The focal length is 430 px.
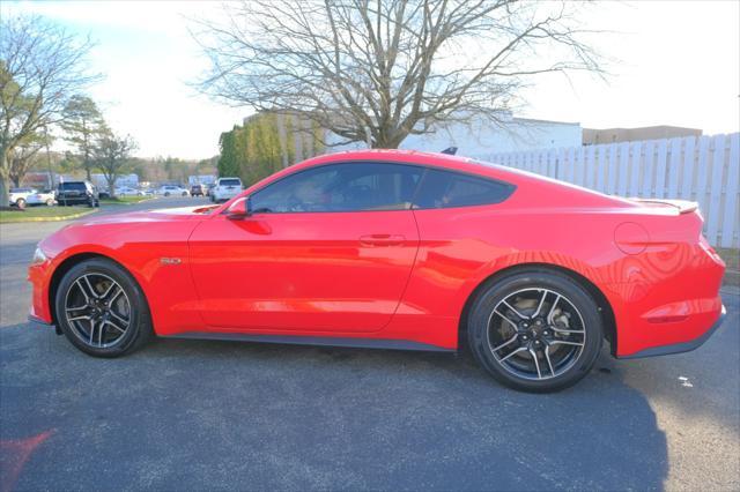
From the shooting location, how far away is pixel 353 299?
2.84 metres

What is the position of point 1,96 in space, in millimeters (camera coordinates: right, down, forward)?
(-16473, -6698, 19391)

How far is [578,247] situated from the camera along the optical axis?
2.58m

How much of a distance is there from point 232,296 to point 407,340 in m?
1.23

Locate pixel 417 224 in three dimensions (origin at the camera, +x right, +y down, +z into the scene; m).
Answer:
(0.30, -0.14, 2.75)

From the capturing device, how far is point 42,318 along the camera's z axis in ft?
10.8

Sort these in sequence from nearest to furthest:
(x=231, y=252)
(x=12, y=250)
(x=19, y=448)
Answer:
(x=19, y=448), (x=231, y=252), (x=12, y=250)

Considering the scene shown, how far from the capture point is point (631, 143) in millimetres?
8219

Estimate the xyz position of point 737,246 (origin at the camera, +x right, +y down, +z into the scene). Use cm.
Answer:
(597, 1, 705)

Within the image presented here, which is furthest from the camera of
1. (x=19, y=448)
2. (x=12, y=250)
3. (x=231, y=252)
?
(x=12, y=250)

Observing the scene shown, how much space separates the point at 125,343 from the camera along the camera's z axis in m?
3.18

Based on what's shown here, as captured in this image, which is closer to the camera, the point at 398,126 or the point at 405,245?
the point at 405,245

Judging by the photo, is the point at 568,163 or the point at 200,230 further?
the point at 568,163

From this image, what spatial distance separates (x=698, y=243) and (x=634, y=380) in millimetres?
990

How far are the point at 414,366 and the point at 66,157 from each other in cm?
4504

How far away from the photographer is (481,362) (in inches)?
109

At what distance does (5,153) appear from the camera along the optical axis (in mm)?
20781

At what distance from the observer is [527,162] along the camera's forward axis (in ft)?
37.1

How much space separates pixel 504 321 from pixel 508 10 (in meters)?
8.25

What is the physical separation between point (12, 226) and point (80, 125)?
10884mm

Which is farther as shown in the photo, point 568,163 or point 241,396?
point 568,163

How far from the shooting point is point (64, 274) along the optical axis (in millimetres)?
3275

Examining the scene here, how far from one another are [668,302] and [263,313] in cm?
253
